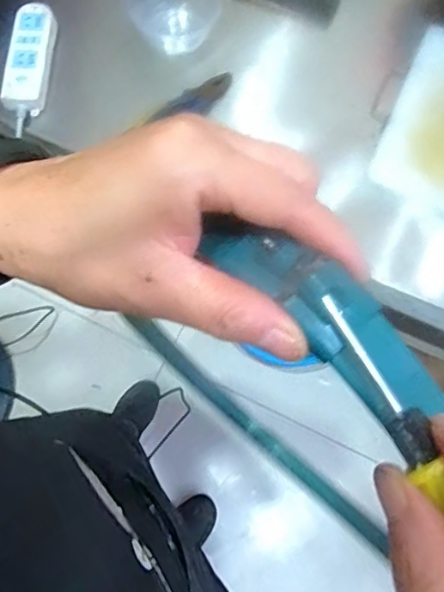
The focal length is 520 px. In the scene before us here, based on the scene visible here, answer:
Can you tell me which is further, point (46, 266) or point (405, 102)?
point (405, 102)

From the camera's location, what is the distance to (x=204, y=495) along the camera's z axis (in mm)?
1353

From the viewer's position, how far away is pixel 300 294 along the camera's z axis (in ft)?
0.58

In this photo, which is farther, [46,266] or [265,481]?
[265,481]

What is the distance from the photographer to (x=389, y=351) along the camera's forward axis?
18.4cm

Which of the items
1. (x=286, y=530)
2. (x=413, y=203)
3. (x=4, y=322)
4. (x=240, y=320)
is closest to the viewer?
(x=240, y=320)

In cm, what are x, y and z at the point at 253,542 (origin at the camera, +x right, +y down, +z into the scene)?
(7.7, 56.4, 129.5)

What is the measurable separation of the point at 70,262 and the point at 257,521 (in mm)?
1262

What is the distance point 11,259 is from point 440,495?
0.515 feet

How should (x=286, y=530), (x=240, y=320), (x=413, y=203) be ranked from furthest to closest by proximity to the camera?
(x=286, y=530) > (x=413, y=203) > (x=240, y=320)

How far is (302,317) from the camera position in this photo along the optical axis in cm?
18.0

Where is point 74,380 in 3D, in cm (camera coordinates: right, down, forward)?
(-38.1, 21.1, 141.2)

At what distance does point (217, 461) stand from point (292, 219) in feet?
4.11

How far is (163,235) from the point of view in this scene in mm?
174

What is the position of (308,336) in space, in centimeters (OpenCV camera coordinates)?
(3.0, 1.3, 18.1)

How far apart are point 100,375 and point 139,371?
100 millimetres

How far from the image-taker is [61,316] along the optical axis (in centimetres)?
149.0

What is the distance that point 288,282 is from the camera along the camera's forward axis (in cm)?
17.9

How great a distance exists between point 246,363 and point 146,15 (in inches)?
34.33

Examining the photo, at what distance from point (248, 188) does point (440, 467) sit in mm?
101

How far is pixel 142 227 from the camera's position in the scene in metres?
0.17

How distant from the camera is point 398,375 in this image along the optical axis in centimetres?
18.3

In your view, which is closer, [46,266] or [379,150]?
[46,266]
